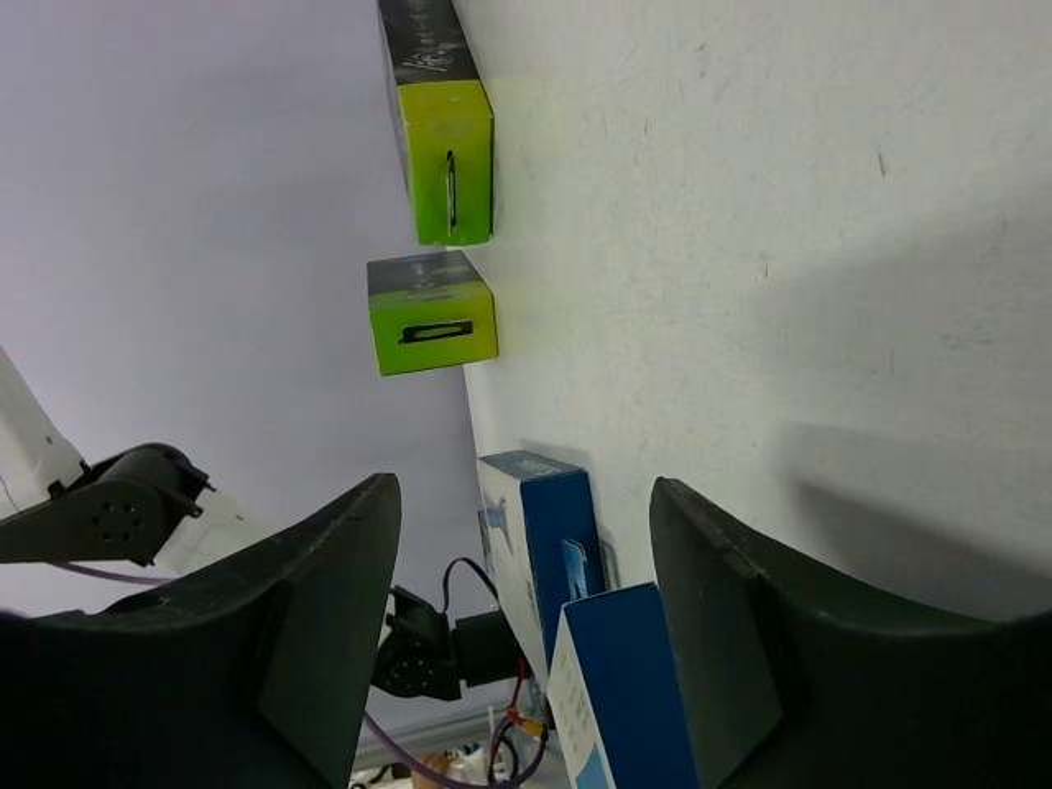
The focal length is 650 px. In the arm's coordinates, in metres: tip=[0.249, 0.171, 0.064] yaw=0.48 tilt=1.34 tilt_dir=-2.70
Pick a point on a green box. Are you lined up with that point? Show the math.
Green box: at (433, 316)
Going straight down, the gripper lands at: (748, 428)
Gap right in the picture ≈ -0.304 m
Gap up in the picture ≈ -0.208 m (as if seen from straight overhead; perspective puts the point's pixel above the landing spot)
Picture right, in the arm's axes = (cos(yaw), sin(yaw)) = (cos(0.48), sin(0.48)) = (0.887, 0.462)
Picture up, in the arm's axes = (-sin(yaw), cos(yaw)) = (-0.462, 0.887)
Move = gap right × picture right + gap up × picture up = -0.304 × (0.887, 0.462) + (-0.208) × (-0.462, 0.887) = (-0.174, -0.325) m
Target = tip + move = (0.249, 0.171) + (-0.174, -0.325) = (0.075, -0.154) m
Distance to move = √((-0.174)² + (-0.325)²) = 0.369 m
Lined up (within 0.02 m)? 0.369 ≥ 0.02, so no
